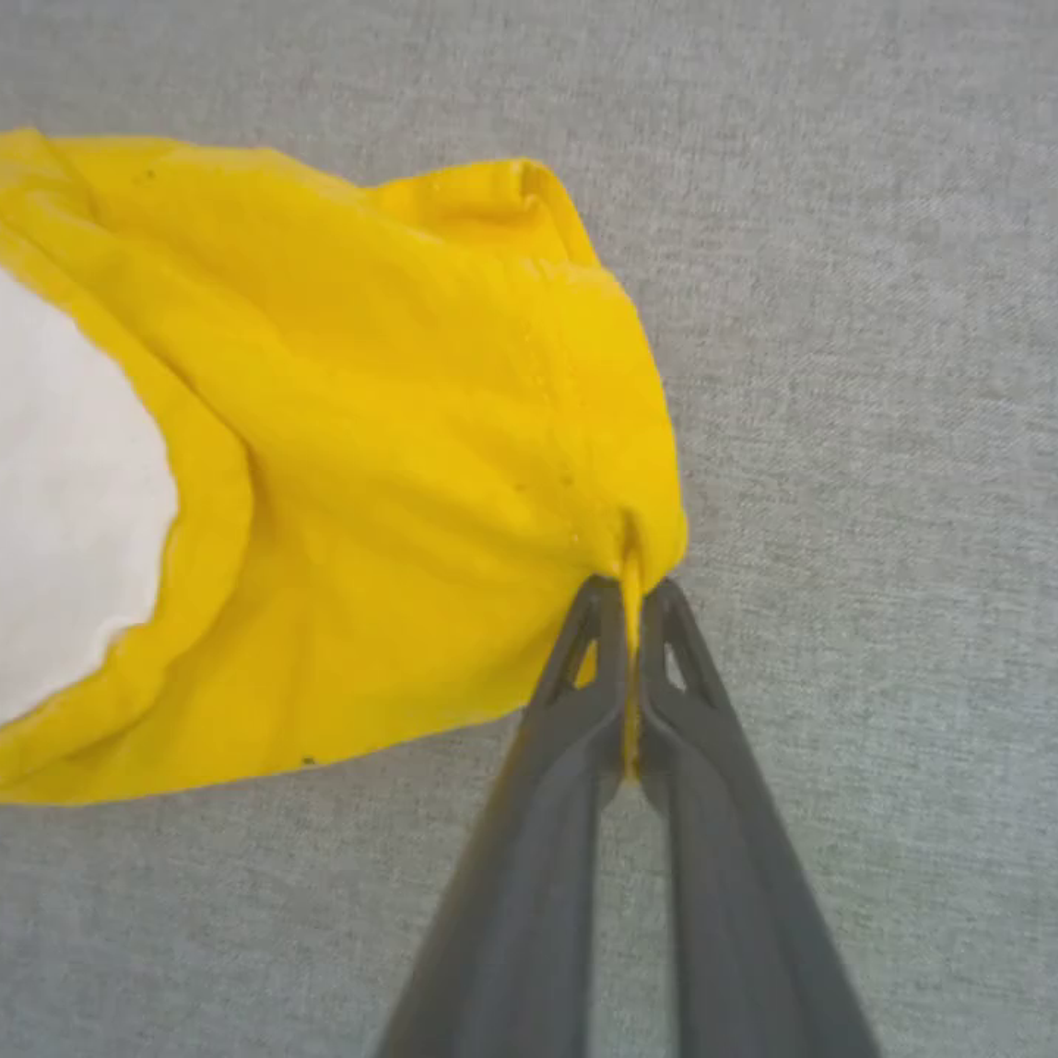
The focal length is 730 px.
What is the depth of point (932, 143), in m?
0.148
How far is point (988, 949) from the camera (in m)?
0.127
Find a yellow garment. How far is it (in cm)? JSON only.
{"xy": [375, 343], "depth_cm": 11.6}
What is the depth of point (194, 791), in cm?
13.6
